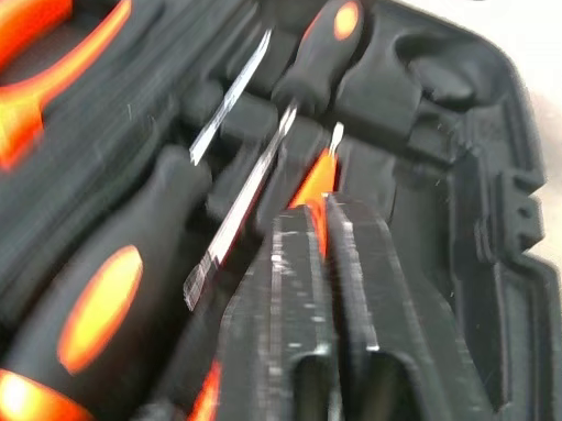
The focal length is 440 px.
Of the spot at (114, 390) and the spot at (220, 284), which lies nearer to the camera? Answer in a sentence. Between the spot at (114, 390) and the spot at (220, 284), the one that comes first in depth is the spot at (114, 390).
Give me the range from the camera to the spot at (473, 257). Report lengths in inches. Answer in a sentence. Looking through the camera, the spot at (473, 257) is about 5.7 in away.
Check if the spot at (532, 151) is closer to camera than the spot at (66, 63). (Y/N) N
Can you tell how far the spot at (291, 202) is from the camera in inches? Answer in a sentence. In this image, the depth of the spot at (291, 202) is roughly 5.4 in.
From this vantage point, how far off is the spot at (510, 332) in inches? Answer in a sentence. The spot at (510, 332) lies at roughly 4.8 in from the camera.
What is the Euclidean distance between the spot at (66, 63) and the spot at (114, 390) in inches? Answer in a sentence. From the spot at (66, 63) to the spot at (114, 390) it is 4.1 in.
